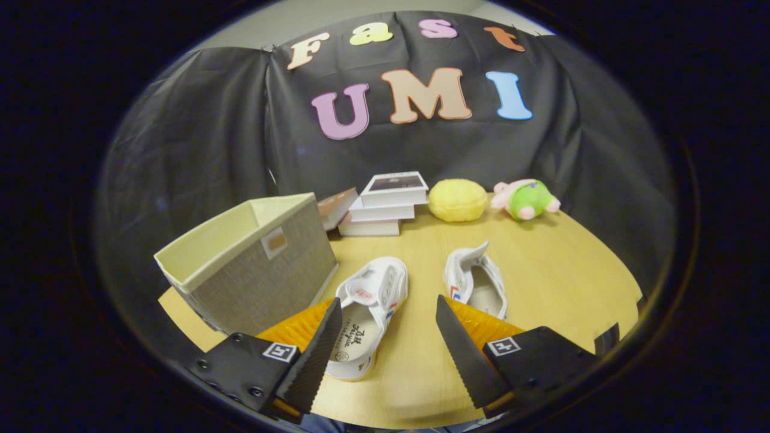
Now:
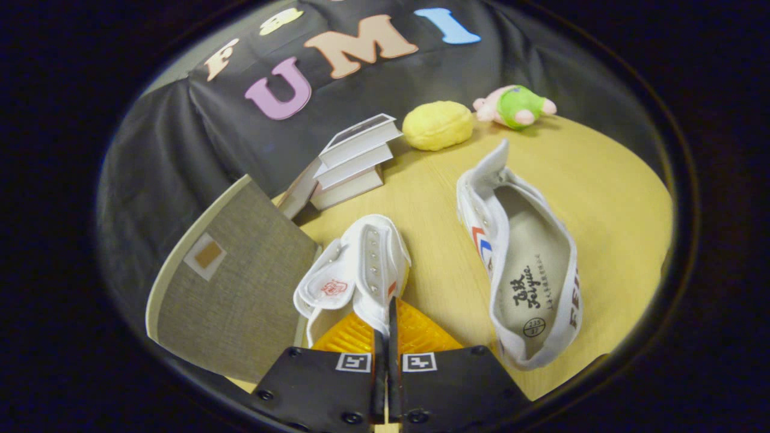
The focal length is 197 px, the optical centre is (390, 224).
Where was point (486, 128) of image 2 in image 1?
[494, 213]
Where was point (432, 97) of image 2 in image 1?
[464, 167]
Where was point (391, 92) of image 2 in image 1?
[431, 151]
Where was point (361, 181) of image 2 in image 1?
[383, 227]
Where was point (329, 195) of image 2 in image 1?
[355, 227]
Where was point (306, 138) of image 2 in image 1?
[347, 166]
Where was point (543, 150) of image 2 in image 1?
[528, 241]
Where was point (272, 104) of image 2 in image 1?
[331, 121]
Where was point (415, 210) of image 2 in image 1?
[416, 261]
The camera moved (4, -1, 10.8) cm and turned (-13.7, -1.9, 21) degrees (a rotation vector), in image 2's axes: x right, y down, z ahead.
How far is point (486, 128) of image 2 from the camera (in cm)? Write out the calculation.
Same point in image 1: (494, 213)
Lens distortion: too large to triangulate
Estimated depth ≈ 41.2 cm
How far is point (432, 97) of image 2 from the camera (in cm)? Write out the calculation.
Same point in image 1: (464, 167)
Lens distortion: too large to triangulate
Estimated depth ≈ 61.4 cm
